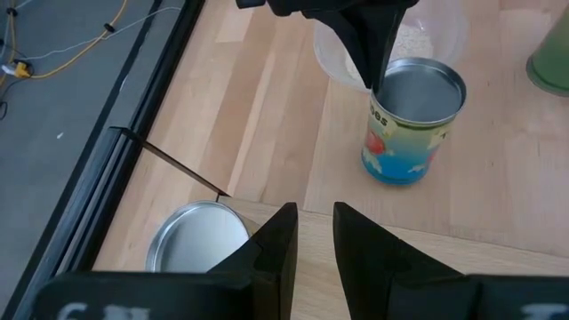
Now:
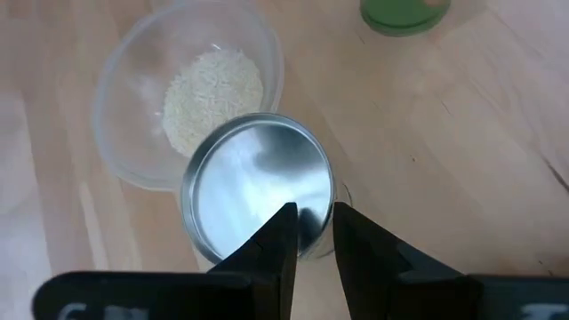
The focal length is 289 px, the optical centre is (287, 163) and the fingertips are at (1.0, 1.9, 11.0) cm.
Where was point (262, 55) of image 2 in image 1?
[444, 46]
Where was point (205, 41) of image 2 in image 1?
[415, 16]
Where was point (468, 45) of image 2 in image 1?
out of view
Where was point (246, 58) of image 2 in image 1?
[429, 42]
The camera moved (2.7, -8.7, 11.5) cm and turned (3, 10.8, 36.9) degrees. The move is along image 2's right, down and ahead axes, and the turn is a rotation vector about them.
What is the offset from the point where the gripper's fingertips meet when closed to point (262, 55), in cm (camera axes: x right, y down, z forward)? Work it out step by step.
Same point in image 1: (444, 46)
Lens distortion: small, but there's too little parallax to triangulate reliably
Depth by eye ≈ 21.7 cm
Right of the camera = (x - centre x) * depth / focal length = (262 - 287) * 21.7 / 289 = -1.9 cm
Down from the camera = (y - centre y) * depth / focal length = (55 - 163) * 21.7 / 289 = -8.1 cm
Offset = (right, down, depth) - fingertips = (-1.9, -8.1, 21.7) - (1.0, 1.9, 11.0) = (-2.9, -10.0, 10.7) cm
Between the fingers? no
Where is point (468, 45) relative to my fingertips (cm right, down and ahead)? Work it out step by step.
Same point in image 1: out of view, so can't triangulate
Depth by eye ≈ 20.3 cm
Right of the camera ≈ 13.0 cm
Down from the camera ≈ -8.4 cm
Offset = (right, down, depth) - fingertips = (13.0, -8.4, 20.3) - (1.0, 1.9, 11.0) = (12.0, -10.3, 9.3) cm
Between the fingers? no
